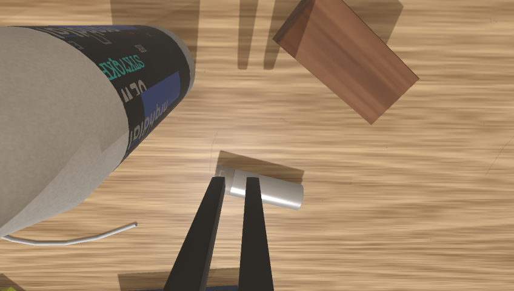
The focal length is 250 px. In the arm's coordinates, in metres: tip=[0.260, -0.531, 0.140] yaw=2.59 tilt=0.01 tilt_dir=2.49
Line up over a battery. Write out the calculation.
Battery: pixel (268, 187)
Spot straight below the gripper: (242, 130)
Offset right in the picture: about 0.020 m
Offset up in the picture: about -0.040 m
Picture right, in the arm's axes = (cos(yaw), sin(yaw)) = (cos(2.59), sin(2.59)) = (-0.852, 0.524)
Picture up, in the arm's axes = (-sin(yaw), cos(yaw)) = (-0.524, -0.852)
Move = offset right * picture right + offset up * picture up = 0.020 * (-0.852, 0.524) + (-0.040) * (-0.524, -0.852) = (0.004, 0.045) m
Target = tip + move = (0.260, -0.531) + (0.004, 0.045) = (0.264, -0.486) m
Distance to move = sqrt(0.004^2 + 0.045^2) = 0.045 m
Already lined up (within 0.02 m)? 0.045 >= 0.02, so no
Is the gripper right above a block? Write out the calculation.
Block: pixel (345, 56)
Spot straight below the gripper: (242, 130)
Offset right in the picture: about 0.052 m
Offset up in the picture: about 0.059 m
Picture right, in the arm's axes = (cos(yaw), sin(yaw)) = (cos(2.59), sin(2.59)) = (-0.852, 0.524)
Picture up, in the arm's axes = (-sin(yaw), cos(yaw)) = (-0.524, -0.852)
Move = offset right * picture right + offset up * picture up = 0.052 * (-0.852, 0.524) + 0.059 * (-0.524, -0.852) = (-0.075, -0.023) m
Target = tip + move = (0.260, -0.531) + (-0.075, -0.023) = (0.185, -0.554) m
Distance to move = sqrt((-0.075)^2 + (-0.023)^2) = 0.078 m
Lined up (within 0.02 m)? 0.078 >= 0.02, so no
